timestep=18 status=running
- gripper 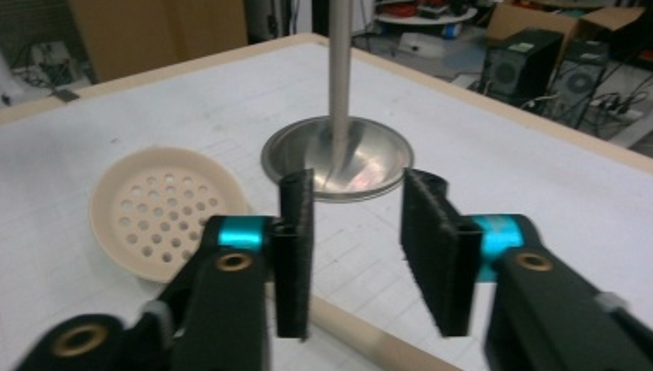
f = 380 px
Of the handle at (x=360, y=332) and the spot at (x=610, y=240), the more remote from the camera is the spot at (x=610, y=240).
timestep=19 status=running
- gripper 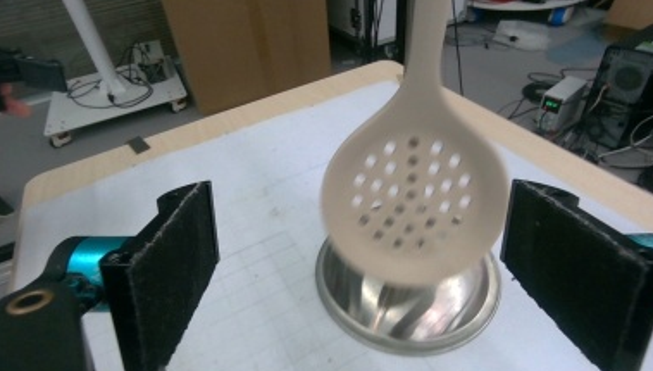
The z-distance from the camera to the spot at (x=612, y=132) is 1367mm.
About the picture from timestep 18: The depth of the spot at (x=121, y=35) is 1661mm.
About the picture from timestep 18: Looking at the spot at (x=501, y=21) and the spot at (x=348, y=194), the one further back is the spot at (x=501, y=21).
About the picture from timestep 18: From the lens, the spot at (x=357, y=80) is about 514mm away.
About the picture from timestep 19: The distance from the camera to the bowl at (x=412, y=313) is 275mm.
